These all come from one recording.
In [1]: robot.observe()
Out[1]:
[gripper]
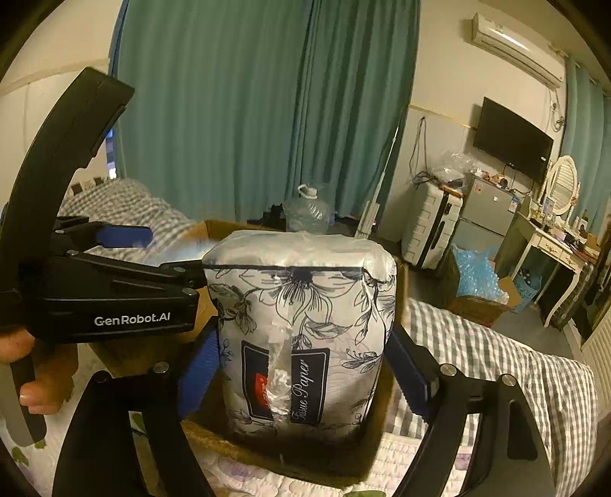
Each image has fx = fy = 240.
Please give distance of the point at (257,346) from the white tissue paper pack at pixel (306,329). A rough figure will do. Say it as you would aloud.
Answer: Two centimetres
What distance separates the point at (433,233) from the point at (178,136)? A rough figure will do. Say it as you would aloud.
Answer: One hundred fifty-eight centimetres
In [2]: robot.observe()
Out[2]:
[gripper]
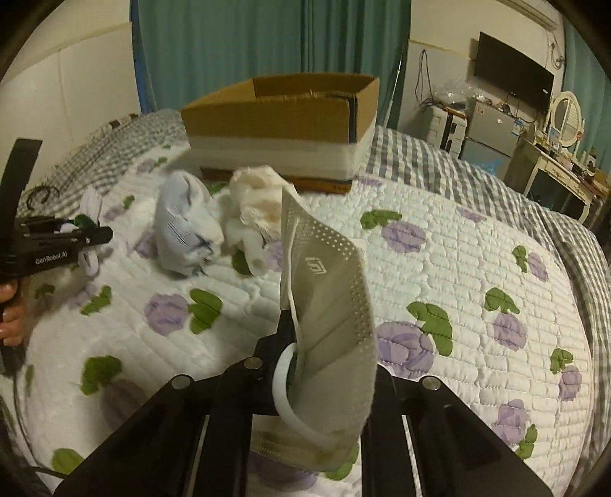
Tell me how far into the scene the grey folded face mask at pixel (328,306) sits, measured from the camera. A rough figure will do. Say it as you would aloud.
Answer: Nine centimetres
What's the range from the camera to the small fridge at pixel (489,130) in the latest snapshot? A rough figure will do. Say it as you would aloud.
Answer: One hundred four centimetres
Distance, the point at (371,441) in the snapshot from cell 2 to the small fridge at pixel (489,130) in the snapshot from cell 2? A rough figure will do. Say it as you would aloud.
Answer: One hundred eighty centimetres
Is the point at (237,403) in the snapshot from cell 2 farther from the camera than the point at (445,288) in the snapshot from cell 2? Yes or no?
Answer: No
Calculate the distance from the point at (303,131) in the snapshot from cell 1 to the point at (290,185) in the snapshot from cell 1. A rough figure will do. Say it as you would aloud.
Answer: Fifty-two centimetres
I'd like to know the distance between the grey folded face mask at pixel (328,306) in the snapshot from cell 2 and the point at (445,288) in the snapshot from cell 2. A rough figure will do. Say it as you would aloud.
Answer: Fourteen centimetres
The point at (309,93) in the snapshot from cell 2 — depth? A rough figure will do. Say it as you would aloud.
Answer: Thirty-two centimetres
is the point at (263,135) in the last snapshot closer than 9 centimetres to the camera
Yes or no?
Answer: No
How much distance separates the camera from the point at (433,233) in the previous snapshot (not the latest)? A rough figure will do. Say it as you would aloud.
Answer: One hundred thirty-nine centimetres
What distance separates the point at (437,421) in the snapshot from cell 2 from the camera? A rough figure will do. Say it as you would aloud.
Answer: Five centimetres
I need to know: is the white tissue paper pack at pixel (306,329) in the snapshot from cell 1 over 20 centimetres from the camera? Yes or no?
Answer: No
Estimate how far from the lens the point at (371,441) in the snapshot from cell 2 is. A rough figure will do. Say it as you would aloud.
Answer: Five centimetres
